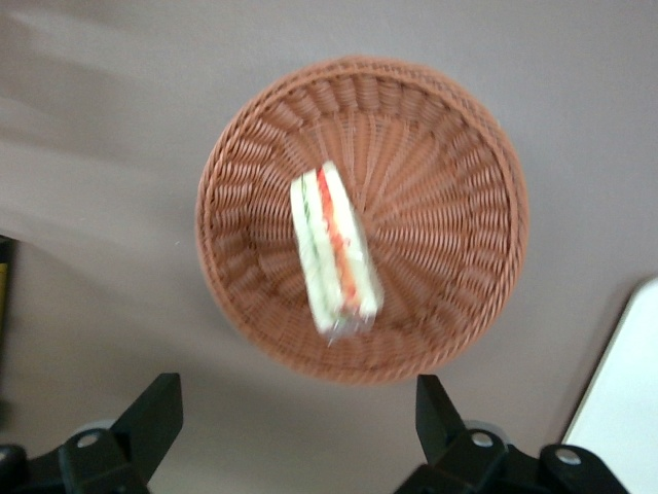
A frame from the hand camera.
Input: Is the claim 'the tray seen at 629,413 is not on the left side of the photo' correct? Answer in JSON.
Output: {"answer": "yes"}
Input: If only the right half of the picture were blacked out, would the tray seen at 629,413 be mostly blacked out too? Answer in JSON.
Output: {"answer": "yes"}
